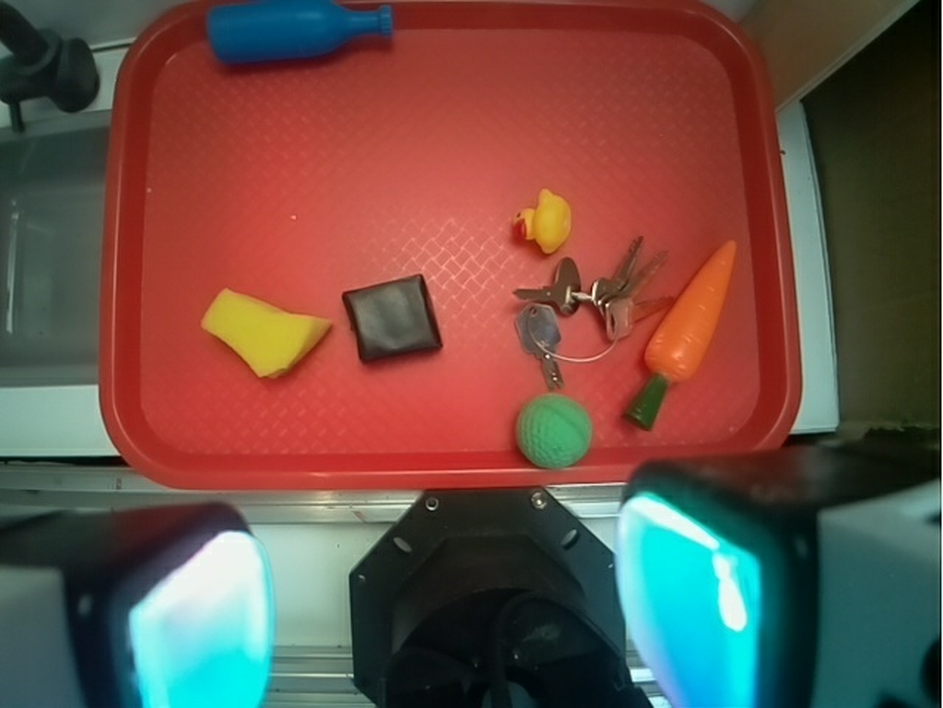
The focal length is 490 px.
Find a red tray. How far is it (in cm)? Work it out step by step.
Pixel: (442, 133)
Edge pixels: (105, 244), (789, 244)
Span in the image = 789 - 105 = 684 px
Physical span: about 42.9 cm
Distance = focal length * physical span / span in the image = 490 * 42.9 / 684 = 30.7 cm
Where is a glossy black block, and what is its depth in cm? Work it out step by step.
Pixel: (391, 317)
Edge pixels: (354, 330), (433, 311)
Span in the image = sqrt((433 - 354)^2 + (330 - 311)^2) = 81 px
Physical span: about 4.8 cm
Distance = focal length * physical span / span in the image = 490 * 4.8 / 81 = 29.0 cm
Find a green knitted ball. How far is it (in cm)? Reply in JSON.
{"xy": [554, 429], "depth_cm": 27.3}
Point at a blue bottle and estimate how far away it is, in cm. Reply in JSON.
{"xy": [295, 31], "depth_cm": 29.2}
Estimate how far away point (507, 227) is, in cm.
30.9
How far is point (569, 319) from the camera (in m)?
0.304
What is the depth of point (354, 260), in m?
0.306
